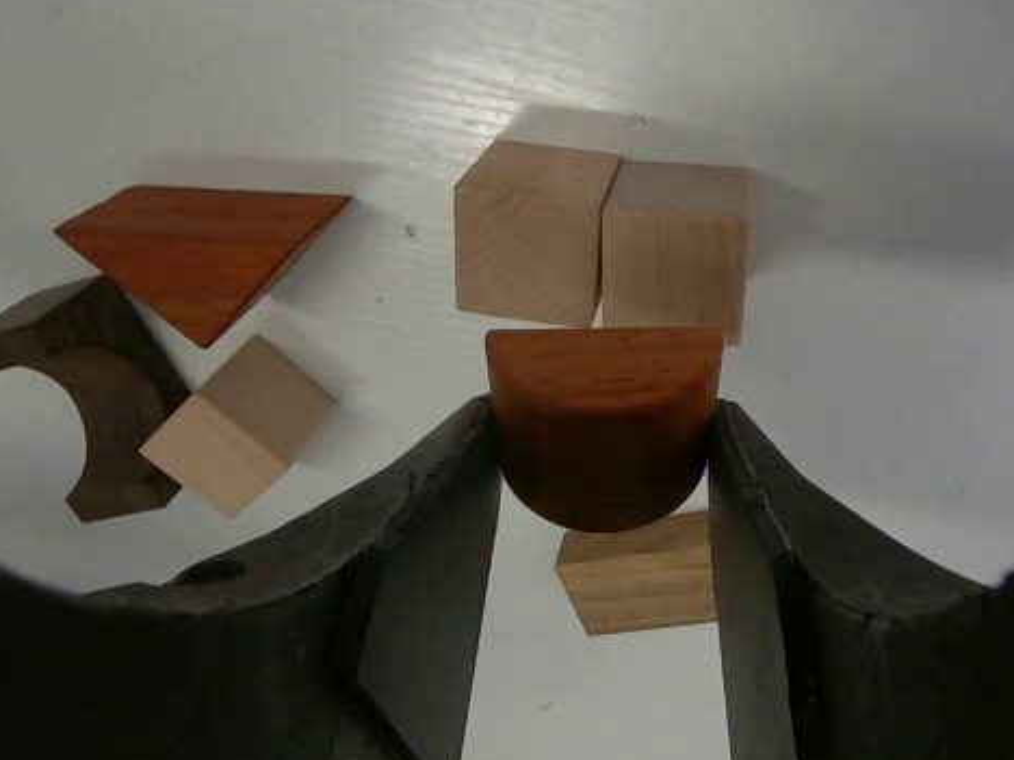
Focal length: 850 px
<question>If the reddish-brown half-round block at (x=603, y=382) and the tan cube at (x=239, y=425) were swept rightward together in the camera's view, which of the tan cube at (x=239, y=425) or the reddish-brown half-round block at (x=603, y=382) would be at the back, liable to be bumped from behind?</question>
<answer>the tan cube</answer>
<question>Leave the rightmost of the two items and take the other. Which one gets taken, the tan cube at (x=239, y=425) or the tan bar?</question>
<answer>the tan cube</answer>
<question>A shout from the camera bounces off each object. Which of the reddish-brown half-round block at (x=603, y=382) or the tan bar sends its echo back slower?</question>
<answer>the tan bar</answer>
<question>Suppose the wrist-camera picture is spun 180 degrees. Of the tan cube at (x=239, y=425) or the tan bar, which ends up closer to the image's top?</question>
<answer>the tan bar</answer>
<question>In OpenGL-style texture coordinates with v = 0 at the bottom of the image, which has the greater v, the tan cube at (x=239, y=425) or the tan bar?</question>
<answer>the tan cube</answer>
